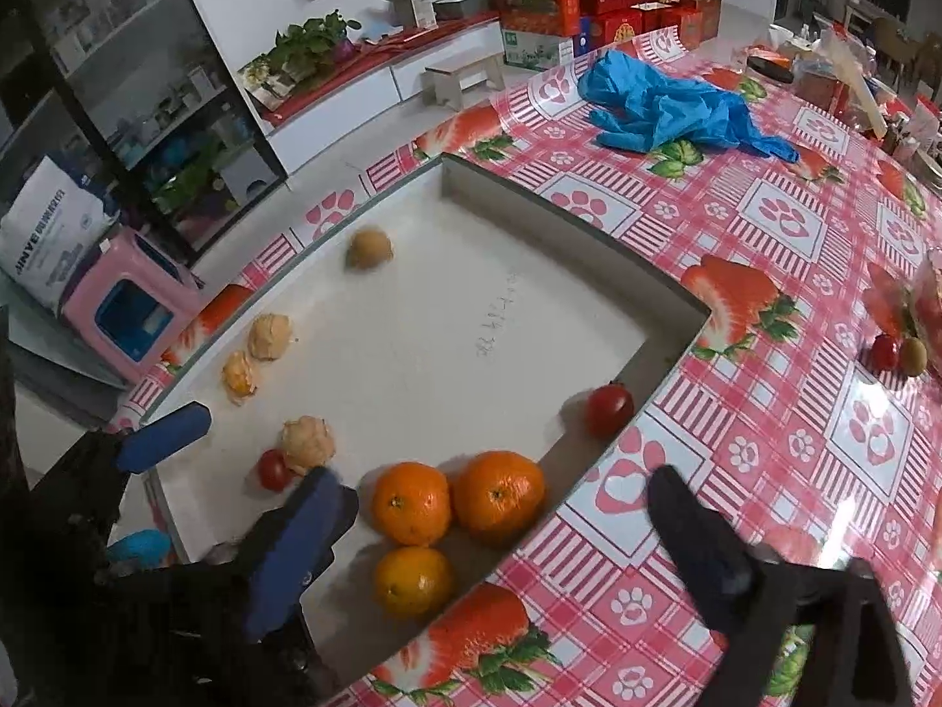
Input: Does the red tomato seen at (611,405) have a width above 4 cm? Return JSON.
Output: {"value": false}
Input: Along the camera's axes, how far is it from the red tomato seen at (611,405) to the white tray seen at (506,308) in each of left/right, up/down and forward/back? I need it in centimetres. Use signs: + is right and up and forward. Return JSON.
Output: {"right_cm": -4.5, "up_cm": 5.0, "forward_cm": 5.2}
